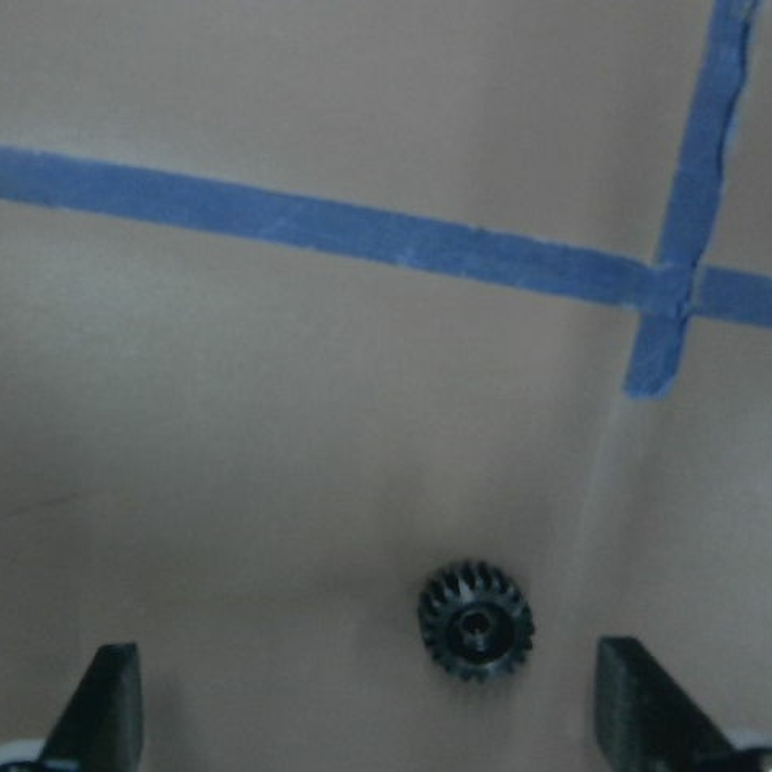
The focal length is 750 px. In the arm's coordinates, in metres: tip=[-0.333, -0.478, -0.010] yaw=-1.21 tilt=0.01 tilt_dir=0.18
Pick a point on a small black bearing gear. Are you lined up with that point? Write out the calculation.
Small black bearing gear: at (473, 611)
Going straight down, the gripper lands at: (362, 656)
Error right in the image ≈ 0.022 m
Error up in the image ≈ 0.013 m
Image right, in the arm's axes = (cos(yaw), sin(yaw)) = (cos(-1.21), sin(-1.21)) = (0.353, -0.936)
Image up, in the arm's axes = (-sin(yaw), cos(yaw)) = (0.936, 0.353)
Move = error right × image right + error up × image up = 0.022 × (0.353, -0.936) + 0.013 × (0.936, 0.353) = (0.020, -0.016) m
New position = tip + move = (-0.333, -0.478) + (0.020, -0.016) = (-0.313, -0.494) m
Length of the move = √(0.020² + (-0.016)²) = 0.026 m
Lined up (within 0.02 m)? 0.026 ≥ 0.02, so no
